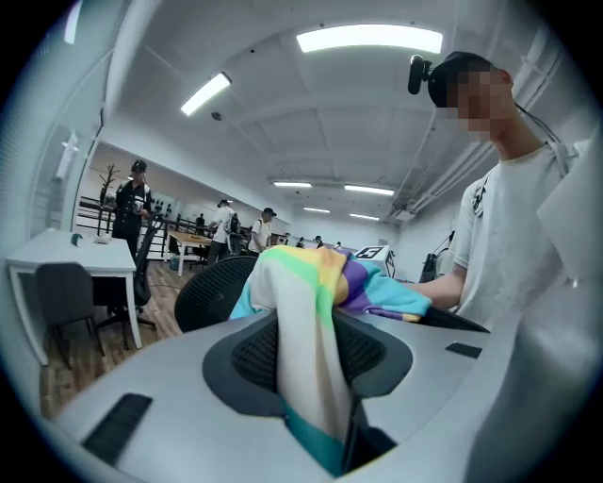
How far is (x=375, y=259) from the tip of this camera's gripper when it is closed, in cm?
17.4

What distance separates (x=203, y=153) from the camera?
2857mm

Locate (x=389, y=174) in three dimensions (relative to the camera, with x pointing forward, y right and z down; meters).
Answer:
(3.453, 2.452, -1.892)

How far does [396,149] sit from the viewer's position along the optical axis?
2.52 m

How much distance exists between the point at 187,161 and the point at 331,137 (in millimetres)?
3421

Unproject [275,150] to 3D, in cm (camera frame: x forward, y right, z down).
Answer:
(363.8, -78.1, -258.7)

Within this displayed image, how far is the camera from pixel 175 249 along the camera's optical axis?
9.398ft

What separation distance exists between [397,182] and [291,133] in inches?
131.33

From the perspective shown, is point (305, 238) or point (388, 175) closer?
point (388, 175)

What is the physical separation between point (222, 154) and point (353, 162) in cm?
365.3

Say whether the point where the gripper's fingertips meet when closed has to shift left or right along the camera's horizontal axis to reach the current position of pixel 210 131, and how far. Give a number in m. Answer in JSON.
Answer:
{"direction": "left", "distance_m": 2.364}

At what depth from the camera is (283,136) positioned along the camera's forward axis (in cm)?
305.3

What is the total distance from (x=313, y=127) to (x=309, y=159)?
1.19 metres

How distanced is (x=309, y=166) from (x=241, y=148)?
85.28 inches

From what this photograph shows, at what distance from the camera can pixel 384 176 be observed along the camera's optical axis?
3645 millimetres

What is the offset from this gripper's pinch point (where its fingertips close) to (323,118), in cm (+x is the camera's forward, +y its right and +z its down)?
(220.8, 40.7, -250.7)

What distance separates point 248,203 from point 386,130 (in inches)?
178.67

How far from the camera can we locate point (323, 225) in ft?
18.62

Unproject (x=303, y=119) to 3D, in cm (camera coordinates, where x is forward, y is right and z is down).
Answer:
(244.2, 2.0, -253.9)

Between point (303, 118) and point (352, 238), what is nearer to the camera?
point (303, 118)

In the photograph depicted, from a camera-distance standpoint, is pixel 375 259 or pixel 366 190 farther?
pixel 366 190

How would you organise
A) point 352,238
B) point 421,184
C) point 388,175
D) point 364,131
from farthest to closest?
point 352,238 > point 388,175 > point 421,184 > point 364,131

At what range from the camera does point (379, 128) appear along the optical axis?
85.61 inches

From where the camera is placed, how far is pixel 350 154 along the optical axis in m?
3.17

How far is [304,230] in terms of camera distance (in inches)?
226.18

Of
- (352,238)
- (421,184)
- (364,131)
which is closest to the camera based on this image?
(364,131)
